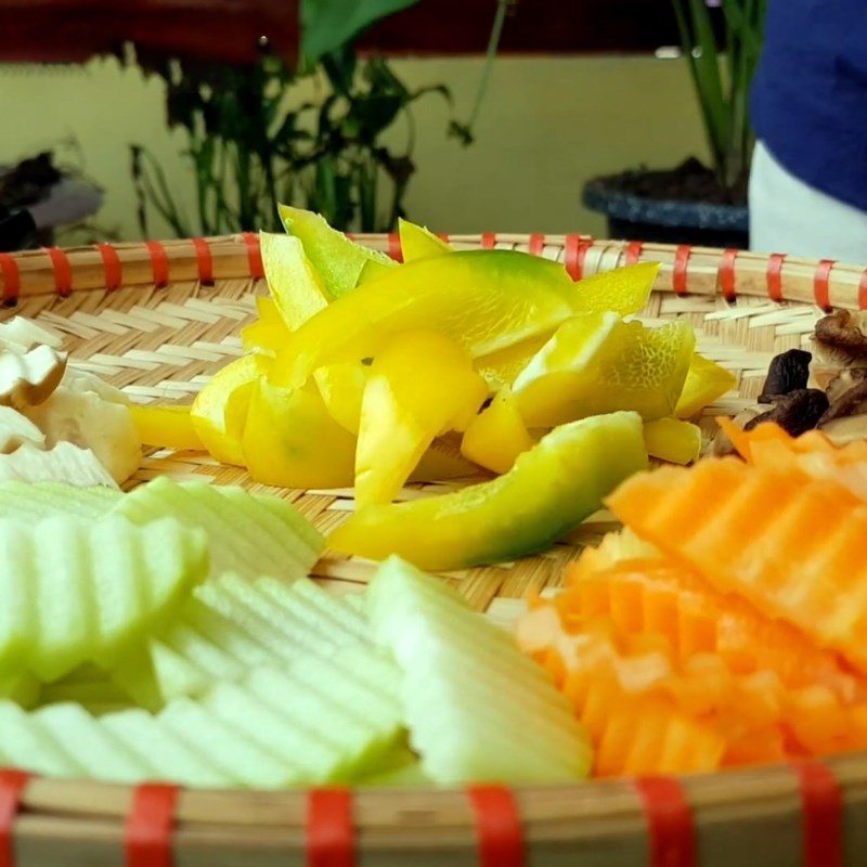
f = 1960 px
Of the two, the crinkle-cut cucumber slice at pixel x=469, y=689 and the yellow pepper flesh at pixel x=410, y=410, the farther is the yellow pepper flesh.
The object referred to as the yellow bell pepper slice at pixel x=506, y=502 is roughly 3.1 inches long.
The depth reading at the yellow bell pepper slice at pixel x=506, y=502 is 18.5 inches.
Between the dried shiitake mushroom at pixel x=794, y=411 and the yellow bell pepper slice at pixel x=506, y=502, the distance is 3.4 inches.
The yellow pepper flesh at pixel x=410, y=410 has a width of 1.0 inches.
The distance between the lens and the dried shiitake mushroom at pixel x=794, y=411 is 19.9 inches.
